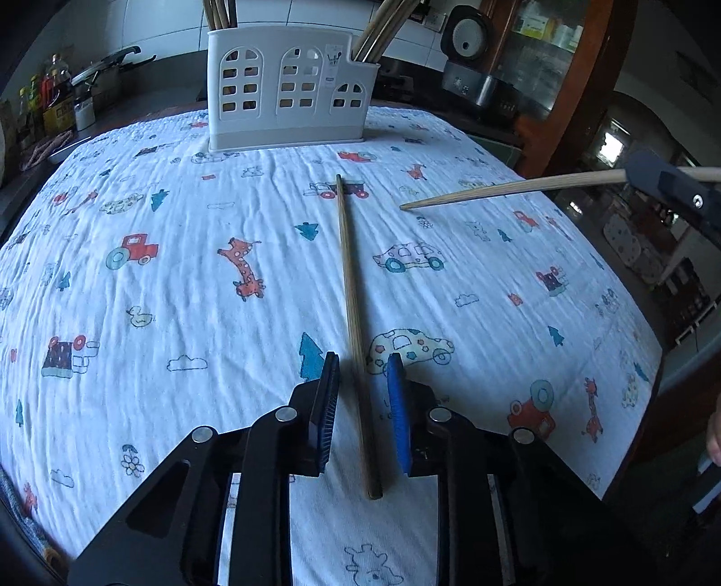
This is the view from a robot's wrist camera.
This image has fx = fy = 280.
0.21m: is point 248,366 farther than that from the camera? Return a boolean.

False

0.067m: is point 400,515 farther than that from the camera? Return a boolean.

True

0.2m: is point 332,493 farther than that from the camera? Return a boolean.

False

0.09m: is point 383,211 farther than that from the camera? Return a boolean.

True

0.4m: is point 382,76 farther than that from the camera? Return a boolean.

True

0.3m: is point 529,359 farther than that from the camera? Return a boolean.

False

